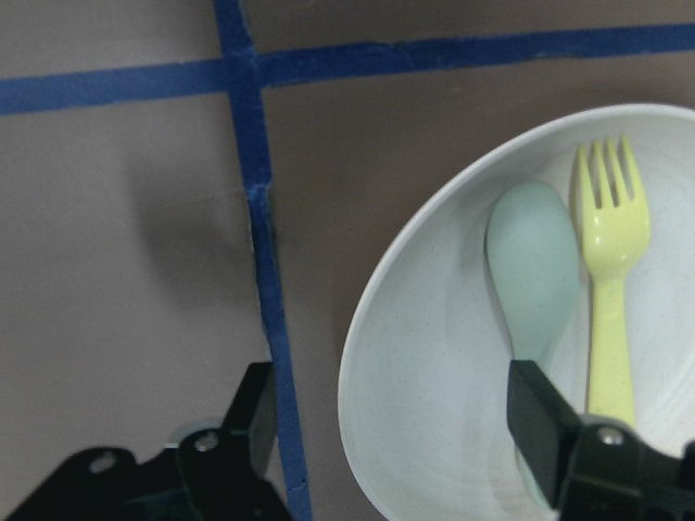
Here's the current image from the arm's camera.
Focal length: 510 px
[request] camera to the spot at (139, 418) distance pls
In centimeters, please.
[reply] 19.4 centimeters.
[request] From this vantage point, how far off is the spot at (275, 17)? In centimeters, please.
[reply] 15.6 centimeters.
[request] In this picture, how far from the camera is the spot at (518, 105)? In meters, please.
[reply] 0.184 meters.
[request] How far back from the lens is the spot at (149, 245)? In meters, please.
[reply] 0.172 meters.
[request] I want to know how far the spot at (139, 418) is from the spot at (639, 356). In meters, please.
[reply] 0.222 meters.
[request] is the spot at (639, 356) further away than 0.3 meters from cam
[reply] No.
